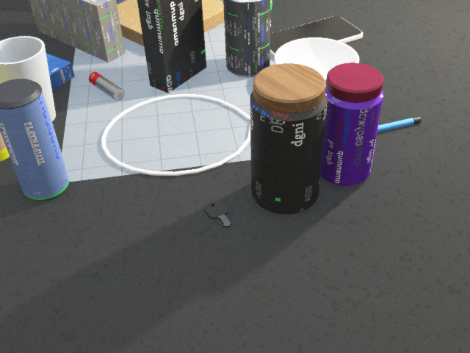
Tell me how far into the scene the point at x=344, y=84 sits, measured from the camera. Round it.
22in
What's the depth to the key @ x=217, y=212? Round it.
24in
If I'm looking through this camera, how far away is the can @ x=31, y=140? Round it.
23in
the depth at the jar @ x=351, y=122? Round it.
23in
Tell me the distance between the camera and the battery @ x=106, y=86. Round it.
31in
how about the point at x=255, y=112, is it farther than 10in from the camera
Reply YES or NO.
YES
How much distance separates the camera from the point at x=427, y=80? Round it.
32in
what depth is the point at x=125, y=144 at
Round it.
28in
